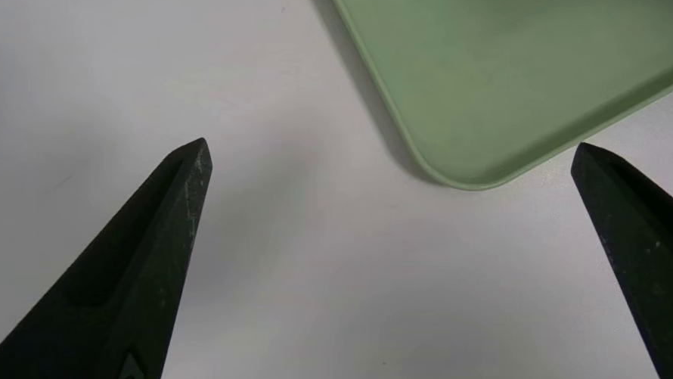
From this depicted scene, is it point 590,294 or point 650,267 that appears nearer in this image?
point 650,267

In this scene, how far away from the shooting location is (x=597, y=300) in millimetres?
248

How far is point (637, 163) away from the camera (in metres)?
0.246

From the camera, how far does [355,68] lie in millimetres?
231

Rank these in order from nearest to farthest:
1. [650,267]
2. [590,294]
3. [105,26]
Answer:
[650,267] → [105,26] → [590,294]

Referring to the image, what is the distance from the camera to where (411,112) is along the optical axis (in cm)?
23.2

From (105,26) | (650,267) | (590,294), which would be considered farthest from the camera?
(590,294)

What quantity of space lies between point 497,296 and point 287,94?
143mm

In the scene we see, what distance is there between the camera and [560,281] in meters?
0.246

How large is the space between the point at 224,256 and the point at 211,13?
0.113 metres

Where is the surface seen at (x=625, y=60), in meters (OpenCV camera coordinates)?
(0.147, -0.065, 0.239)

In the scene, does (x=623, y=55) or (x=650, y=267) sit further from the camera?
(x=623, y=55)

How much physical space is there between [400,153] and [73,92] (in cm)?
15.3

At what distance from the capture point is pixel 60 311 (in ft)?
0.245

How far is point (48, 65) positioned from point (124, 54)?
0.111ft

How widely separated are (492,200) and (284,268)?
4.22 inches

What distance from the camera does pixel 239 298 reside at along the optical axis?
23.4 centimetres

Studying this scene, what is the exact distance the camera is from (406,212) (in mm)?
238

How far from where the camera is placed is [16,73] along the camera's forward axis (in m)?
0.220

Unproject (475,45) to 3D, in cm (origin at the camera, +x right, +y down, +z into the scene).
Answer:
(6.8, -7.0, 23.3)

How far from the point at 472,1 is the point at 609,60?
7.7 centimetres

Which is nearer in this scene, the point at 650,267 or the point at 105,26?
the point at 650,267

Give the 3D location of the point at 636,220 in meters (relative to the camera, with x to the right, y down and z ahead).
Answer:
(0.059, 0.006, 0.093)
